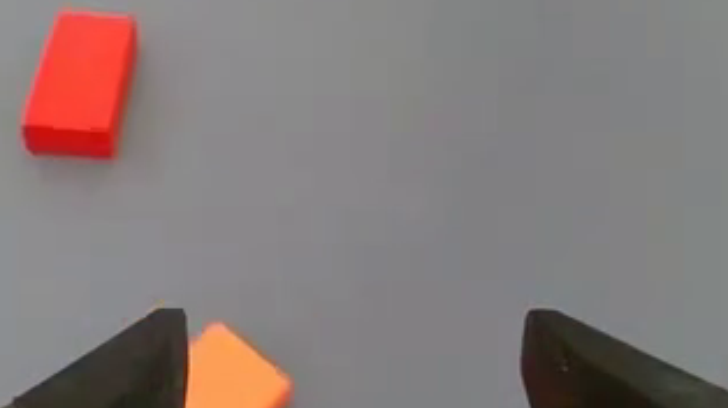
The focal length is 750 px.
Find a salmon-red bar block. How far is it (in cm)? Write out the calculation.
Location: (82, 84)
Opposite edges: (37, 74), (125, 95)
Span in the image = sqrt((125 - 37)**2 + (95 - 74)**2) = 90 px
Physical span ~ 3.3 cm
Distance from the camera = focal length * physical span / span in the image = 750 * 3.3 / 90 = 27.5 cm
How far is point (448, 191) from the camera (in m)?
0.272
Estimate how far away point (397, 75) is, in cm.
30.7
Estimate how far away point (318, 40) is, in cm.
31.6
